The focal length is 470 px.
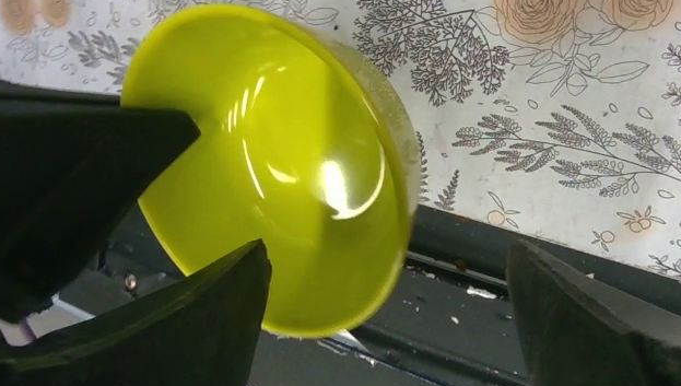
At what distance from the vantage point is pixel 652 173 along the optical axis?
19.4cm

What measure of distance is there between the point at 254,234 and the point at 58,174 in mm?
72

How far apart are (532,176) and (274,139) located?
121 mm

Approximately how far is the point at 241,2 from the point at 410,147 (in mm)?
175

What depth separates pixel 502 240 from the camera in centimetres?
23.4

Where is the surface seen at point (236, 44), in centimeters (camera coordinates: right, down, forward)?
(-3.5, -5.1, 16.6)

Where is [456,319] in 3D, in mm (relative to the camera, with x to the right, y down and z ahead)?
(62, 68, 249)

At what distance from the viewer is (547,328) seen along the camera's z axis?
11.1 cm

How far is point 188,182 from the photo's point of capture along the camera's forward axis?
7.67 inches

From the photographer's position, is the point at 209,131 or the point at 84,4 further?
the point at 84,4

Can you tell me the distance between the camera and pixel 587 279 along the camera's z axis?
0.101 metres

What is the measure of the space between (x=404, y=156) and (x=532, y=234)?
12.1cm

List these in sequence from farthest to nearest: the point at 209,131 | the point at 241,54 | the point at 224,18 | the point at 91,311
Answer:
the point at 91,311 → the point at 209,131 → the point at 241,54 → the point at 224,18

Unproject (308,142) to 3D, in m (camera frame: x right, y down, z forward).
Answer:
(-0.012, -0.020, 0.189)

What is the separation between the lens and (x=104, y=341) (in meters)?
0.077

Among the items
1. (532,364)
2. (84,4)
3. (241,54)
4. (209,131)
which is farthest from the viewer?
(84,4)

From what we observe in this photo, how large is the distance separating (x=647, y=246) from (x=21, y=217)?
24.0 cm

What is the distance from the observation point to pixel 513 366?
23.9 cm

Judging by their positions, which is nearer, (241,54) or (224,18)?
(224,18)

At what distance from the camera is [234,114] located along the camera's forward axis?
193 mm

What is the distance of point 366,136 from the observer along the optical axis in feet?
0.568

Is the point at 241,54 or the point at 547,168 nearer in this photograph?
the point at 241,54

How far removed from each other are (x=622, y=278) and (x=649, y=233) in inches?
1.02
